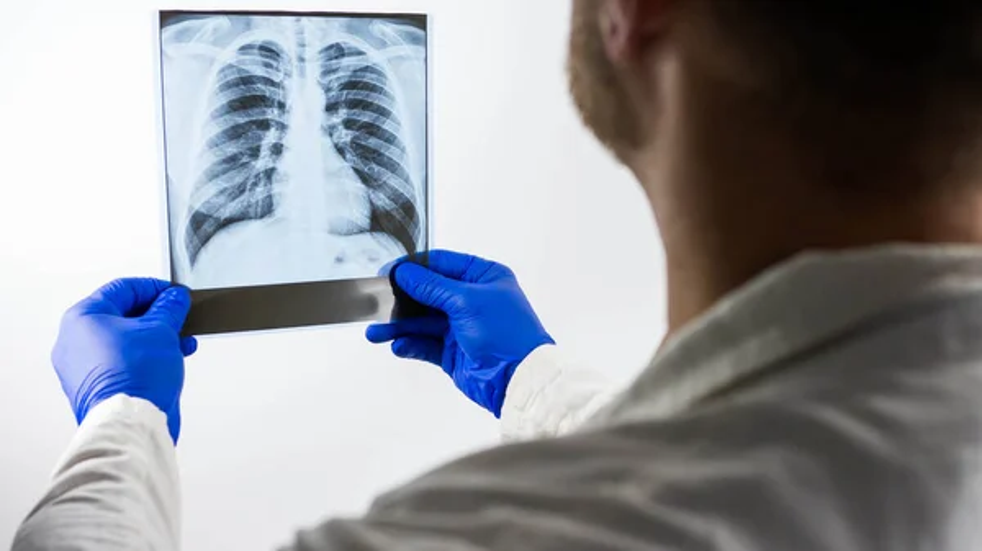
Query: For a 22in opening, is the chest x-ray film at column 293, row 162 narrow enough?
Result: Yes.
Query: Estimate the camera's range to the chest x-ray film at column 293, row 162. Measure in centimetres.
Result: Around 181.5cm.
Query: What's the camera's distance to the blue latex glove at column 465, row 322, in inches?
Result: Around 72.1in.
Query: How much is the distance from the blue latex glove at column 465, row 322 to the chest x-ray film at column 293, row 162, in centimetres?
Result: Around 28.2cm.
